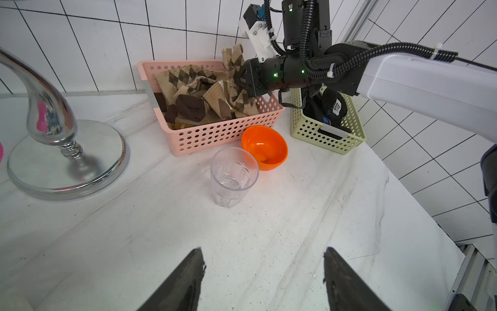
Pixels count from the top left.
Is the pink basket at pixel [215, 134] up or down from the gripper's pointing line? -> down
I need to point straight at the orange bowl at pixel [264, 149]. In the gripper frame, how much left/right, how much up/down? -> right: 2.1 centimeters / down: 9.6 centimeters
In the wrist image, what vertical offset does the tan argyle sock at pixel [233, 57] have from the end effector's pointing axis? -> up: 9.6 centimeters
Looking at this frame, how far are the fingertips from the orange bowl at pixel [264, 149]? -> 34.7 centimeters
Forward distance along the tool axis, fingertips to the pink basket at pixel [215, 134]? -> 29.8 centimeters
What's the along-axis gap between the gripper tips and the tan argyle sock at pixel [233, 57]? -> 38.4 centimeters
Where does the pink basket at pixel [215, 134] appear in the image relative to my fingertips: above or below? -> above
